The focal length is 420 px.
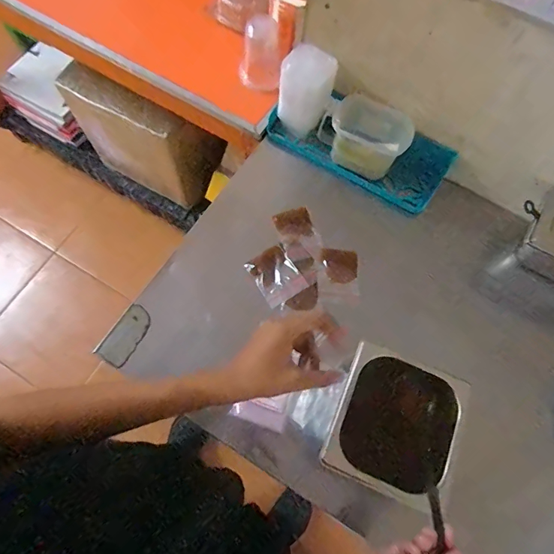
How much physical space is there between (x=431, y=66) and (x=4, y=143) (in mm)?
1591

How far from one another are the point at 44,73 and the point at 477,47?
1489mm

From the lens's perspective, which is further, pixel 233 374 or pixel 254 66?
pixel 254 66

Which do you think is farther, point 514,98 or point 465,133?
point 465,133

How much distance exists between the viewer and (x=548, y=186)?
26.10 inches

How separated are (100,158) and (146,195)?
0.190 meters

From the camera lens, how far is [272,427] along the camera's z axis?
0.616 metres

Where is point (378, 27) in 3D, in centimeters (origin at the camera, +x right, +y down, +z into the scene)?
(15.0, -36.8, 62.6)

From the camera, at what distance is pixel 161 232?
5.333ft

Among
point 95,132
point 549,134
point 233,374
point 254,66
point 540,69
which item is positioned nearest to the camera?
point 233,374

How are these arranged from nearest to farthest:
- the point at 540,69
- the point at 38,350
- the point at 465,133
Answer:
the point at 540,69, the point at 465,133, the point at 38,350

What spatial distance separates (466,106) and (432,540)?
585 mm

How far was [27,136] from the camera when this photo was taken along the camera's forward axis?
5.087 feet

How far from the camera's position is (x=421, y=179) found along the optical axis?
75.9 centimetres

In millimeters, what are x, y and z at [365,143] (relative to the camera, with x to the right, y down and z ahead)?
(156, -234, 744)

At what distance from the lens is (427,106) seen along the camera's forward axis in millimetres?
682

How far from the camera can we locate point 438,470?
527 millimetres

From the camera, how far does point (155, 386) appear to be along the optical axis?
0.428m

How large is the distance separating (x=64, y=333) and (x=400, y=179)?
135.2 centimetres

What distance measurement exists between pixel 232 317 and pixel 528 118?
530 mm

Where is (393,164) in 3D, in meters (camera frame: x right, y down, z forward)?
(0.209, -0.201, 0.758)

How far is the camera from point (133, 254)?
1649 mm

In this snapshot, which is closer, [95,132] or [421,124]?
[421,124]
